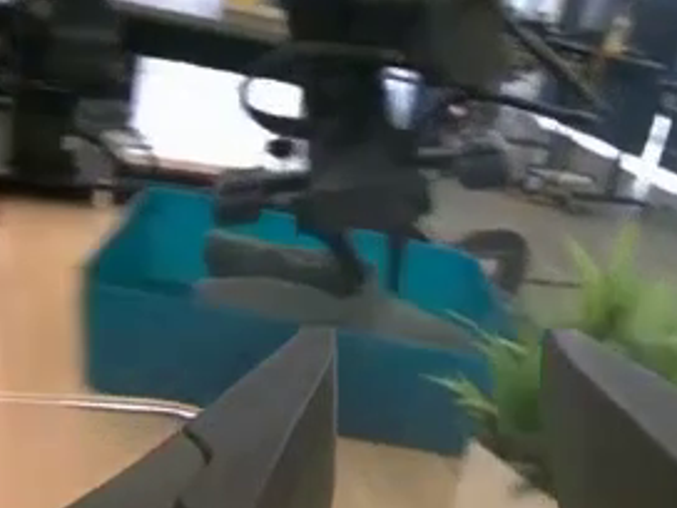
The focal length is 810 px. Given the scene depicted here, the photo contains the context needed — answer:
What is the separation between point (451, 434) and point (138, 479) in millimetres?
416

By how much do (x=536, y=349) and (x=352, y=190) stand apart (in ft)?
0.53

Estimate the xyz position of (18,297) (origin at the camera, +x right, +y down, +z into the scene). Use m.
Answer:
(-0.208, 0.028, 0.535)

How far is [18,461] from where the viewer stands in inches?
15.17

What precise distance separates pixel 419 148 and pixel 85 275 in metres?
0.19

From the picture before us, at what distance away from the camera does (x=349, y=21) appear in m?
0.42

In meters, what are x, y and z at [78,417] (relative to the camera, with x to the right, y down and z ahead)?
(-0.135, 0.085, 0.429)

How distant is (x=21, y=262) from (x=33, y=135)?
0.555 ft

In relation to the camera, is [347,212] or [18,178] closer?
[347,212]

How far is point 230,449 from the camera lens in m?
0.07

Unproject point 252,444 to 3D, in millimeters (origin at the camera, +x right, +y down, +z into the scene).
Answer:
(-7, 16, 71)

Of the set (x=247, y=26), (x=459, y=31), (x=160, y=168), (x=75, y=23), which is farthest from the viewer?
(x=247, y=26)

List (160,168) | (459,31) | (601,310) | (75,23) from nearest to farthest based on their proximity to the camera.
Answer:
(601,310) → (459,31) → (75,23) → (160,168)

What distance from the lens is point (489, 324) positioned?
56.0 cm

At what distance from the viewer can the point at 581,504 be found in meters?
0.09

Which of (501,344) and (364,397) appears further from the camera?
(364,397)

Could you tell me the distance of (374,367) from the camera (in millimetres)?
448

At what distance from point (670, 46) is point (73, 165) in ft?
15.40

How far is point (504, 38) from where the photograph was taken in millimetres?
421

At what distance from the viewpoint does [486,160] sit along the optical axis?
46.7cm

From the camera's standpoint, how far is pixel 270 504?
6.3 cm

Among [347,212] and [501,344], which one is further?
[347,212]

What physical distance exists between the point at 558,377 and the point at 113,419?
372 mm
